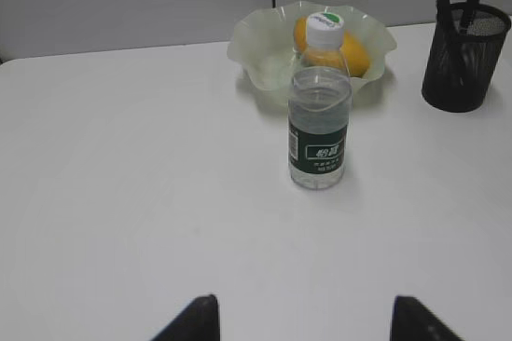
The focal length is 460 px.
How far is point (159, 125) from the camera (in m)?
0.552
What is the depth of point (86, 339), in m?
0.370
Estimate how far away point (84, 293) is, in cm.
39.8
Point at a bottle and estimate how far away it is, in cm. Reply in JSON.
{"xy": [319, 102], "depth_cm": 40.4}
